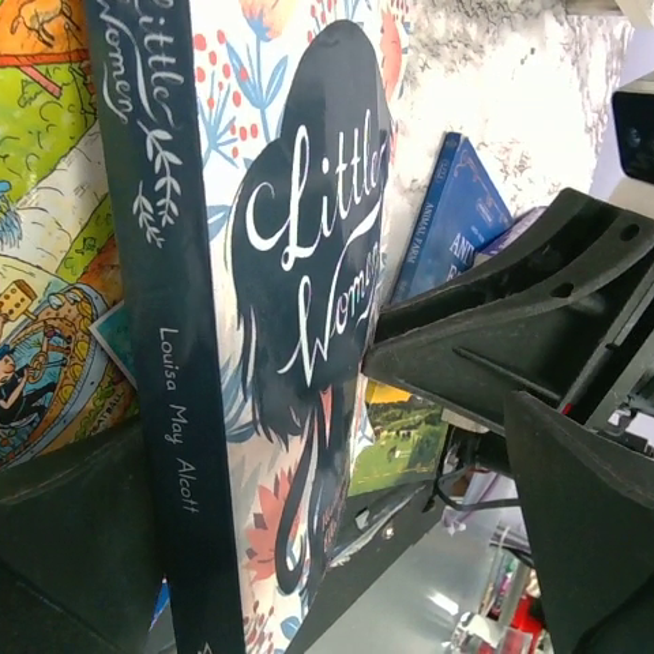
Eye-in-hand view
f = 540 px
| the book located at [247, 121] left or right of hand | left |
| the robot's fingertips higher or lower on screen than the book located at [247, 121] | lower |
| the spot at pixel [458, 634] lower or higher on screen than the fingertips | lower |
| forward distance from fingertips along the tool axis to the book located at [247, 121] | 0.015 m |
